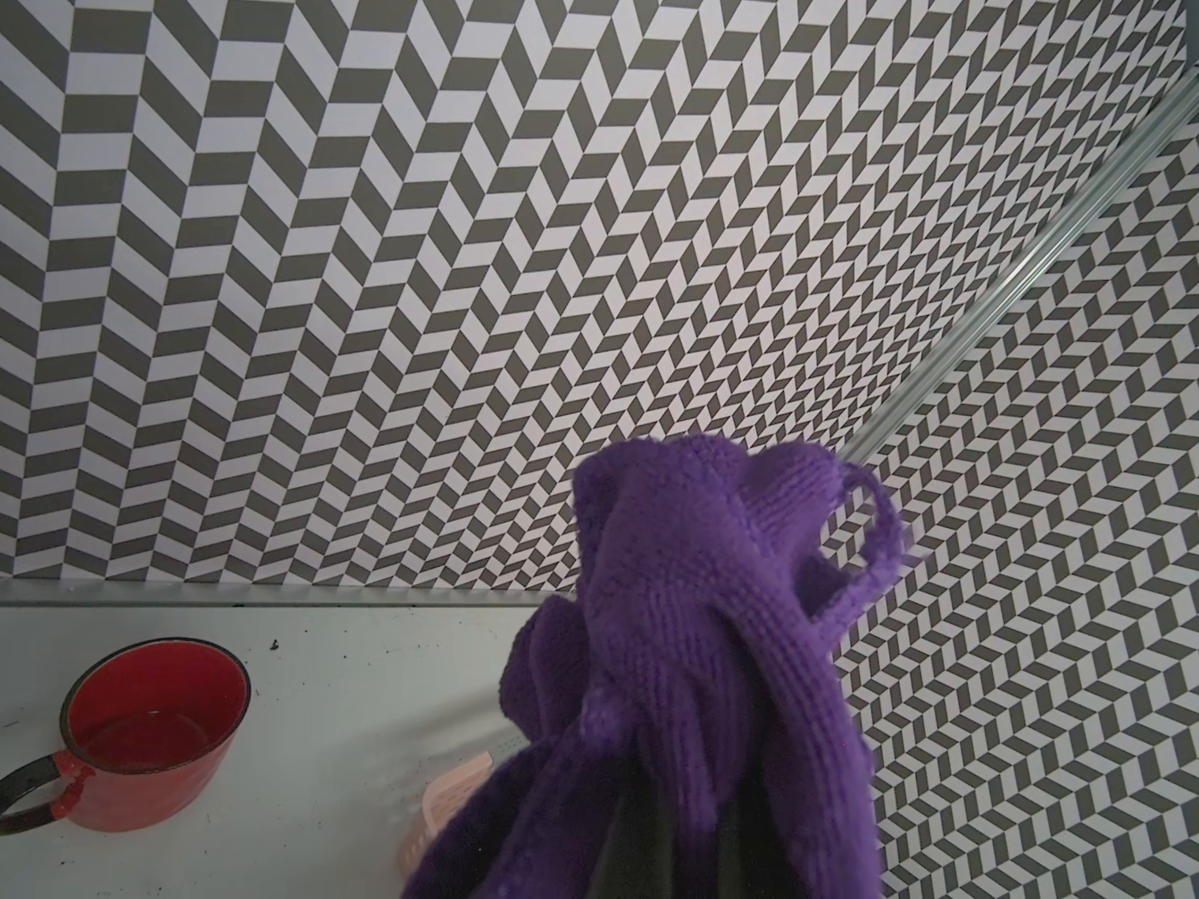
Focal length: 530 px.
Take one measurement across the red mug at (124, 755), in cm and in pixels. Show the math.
Real size ≈ 10.2 cm
Opposite edges: (62, 704), (185, 805)
Size in the image = √((185 - 62)² + (805 - 704)²) = 159 px
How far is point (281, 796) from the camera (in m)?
0.428
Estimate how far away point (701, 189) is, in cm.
45.8
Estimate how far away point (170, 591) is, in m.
0.483
